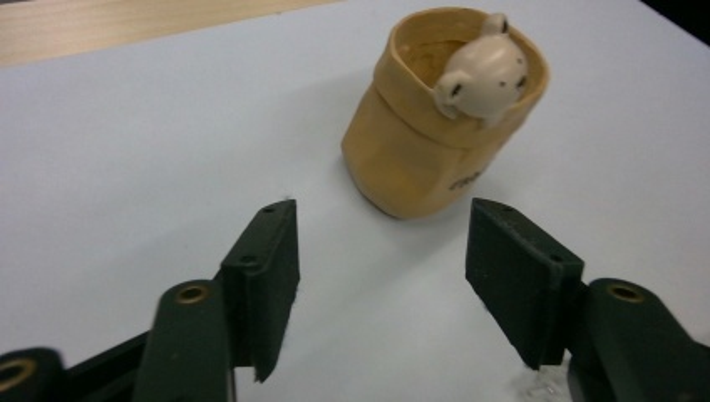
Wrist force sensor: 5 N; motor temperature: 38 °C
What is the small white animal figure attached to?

The rim of the tan cup

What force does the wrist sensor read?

5 N

the depth at the cup at pixel (427, 143) in mm? A rough figure will do. Tell me briefly.

Its depth is about 151 millimetres.

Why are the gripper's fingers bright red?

The gripper's fingers aren't bright red; they are dark, close to black.

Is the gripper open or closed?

The gripper is open.

